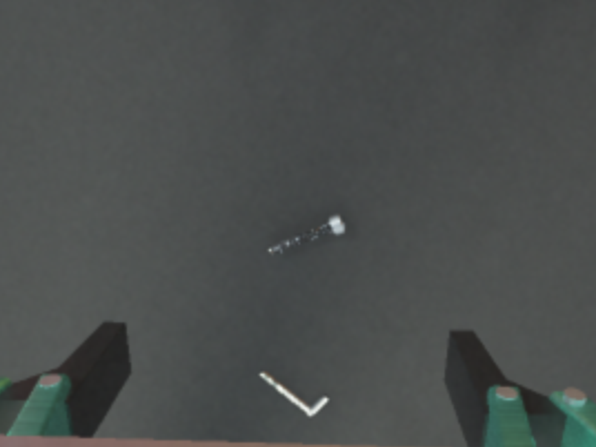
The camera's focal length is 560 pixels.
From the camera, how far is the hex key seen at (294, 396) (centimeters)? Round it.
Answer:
29 cm.
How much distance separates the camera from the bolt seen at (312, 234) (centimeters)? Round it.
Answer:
Close to 26 cm.
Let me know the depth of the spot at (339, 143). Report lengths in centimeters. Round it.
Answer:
25 cm from the camera.
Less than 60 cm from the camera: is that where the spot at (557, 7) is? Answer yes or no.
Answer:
Yes.
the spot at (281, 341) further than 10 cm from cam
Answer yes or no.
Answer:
Yes.
